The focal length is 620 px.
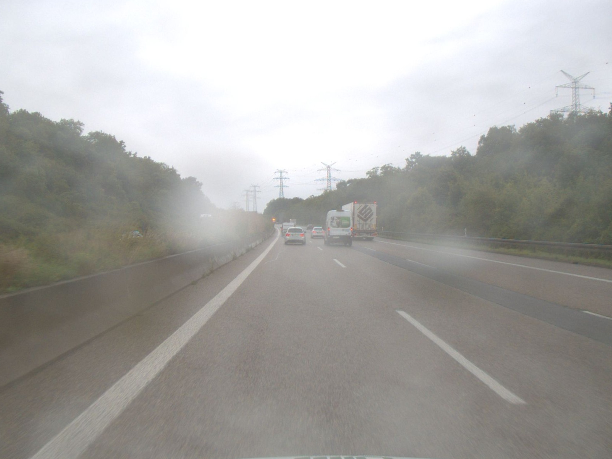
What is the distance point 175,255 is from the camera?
14.9 meters

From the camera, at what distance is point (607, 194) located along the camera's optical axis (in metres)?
34.2

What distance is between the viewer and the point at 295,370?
6.70 meters

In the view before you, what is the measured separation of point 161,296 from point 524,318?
22.4ft

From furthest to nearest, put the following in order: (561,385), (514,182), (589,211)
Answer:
(514,182)
(589,211)
(561,385)

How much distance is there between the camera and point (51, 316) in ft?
23.6

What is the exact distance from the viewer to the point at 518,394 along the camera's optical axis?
18.8 feet

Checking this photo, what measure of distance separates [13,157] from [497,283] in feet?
238

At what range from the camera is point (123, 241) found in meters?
11.5

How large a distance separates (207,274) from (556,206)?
1125 inches

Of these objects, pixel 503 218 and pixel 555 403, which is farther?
pixel 503 218

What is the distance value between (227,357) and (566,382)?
12.1 ft

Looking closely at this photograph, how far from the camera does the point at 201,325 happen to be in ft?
31.9

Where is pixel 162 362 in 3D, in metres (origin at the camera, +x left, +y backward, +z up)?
(1.61, -7.00, -1.42)

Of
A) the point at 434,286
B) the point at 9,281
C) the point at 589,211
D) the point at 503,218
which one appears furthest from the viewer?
the point at 503,218

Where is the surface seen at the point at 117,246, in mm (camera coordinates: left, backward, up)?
(3476, -11541, -296)

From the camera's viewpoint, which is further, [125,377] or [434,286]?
[434,286]

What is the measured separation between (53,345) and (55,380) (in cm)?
84

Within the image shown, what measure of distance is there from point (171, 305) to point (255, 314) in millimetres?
1854

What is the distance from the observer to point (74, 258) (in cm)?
942

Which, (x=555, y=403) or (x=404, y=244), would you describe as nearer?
(x=555, y=403)

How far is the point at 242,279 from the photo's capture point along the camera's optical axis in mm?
17741

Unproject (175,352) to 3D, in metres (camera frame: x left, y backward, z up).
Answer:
(1.58, -7.63, -1.43)
